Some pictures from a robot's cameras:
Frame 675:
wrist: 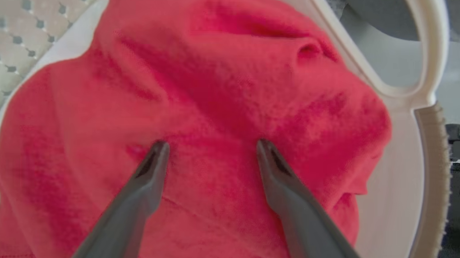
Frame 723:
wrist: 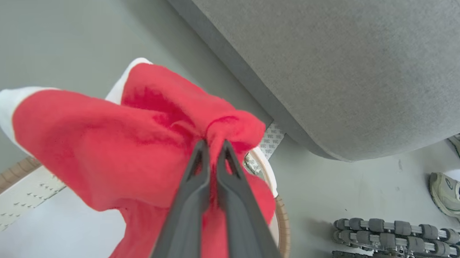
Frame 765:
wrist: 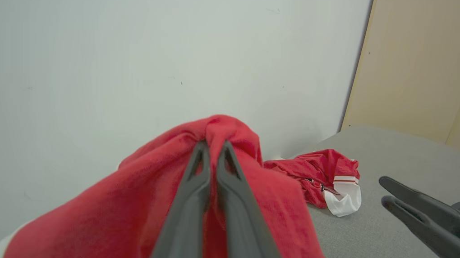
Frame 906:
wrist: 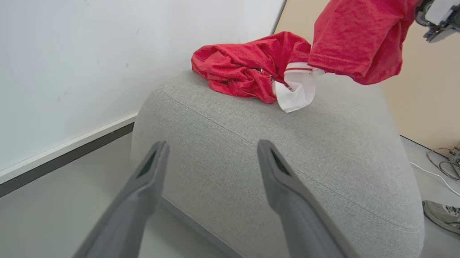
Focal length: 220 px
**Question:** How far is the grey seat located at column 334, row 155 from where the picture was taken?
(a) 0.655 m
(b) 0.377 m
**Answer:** (b)

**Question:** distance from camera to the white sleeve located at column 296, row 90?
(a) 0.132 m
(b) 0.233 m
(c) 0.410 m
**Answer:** (c)

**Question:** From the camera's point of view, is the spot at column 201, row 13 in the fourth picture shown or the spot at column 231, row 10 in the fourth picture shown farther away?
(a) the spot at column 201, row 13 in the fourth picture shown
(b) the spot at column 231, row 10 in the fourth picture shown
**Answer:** (b)

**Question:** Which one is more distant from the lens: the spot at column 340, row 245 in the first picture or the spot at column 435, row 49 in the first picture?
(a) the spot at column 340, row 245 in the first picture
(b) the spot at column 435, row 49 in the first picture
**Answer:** (b)

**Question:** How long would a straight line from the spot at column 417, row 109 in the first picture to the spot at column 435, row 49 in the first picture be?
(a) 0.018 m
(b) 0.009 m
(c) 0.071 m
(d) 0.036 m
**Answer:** (d)

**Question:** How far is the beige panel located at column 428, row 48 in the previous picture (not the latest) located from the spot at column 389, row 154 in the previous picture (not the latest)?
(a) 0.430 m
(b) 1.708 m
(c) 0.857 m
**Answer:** (c)

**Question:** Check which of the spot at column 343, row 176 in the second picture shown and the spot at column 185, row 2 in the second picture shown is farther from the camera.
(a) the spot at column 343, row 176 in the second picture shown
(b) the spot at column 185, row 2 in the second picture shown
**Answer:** (a)

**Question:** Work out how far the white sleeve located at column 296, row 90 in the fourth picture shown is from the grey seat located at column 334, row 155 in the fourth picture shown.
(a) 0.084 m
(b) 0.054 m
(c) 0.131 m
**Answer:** (c)

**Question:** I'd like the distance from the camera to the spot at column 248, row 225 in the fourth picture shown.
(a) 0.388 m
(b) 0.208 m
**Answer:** (a)

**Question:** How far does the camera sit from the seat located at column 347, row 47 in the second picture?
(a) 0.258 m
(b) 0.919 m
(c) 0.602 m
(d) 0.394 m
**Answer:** (a)

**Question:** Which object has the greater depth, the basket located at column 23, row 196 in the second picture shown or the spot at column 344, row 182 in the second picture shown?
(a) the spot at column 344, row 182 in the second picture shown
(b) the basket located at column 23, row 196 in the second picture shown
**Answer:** (a)

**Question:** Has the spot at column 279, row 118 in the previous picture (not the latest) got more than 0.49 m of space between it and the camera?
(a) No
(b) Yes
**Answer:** (b)

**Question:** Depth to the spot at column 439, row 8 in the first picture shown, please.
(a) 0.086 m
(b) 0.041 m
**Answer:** (a)

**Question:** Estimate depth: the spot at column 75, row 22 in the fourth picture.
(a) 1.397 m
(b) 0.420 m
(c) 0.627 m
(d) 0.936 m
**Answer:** (b)

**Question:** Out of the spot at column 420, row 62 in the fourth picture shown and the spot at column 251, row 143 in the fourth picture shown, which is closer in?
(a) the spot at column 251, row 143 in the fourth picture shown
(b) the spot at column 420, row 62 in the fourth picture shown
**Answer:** (a)

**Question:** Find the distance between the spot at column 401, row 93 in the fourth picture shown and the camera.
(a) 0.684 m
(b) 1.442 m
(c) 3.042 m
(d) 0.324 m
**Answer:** (b)

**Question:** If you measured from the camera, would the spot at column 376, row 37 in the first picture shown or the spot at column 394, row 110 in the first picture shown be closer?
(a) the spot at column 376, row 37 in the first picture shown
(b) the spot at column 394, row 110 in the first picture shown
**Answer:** (b)

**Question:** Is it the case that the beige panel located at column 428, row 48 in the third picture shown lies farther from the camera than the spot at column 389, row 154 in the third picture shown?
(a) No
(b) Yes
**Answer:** (b)

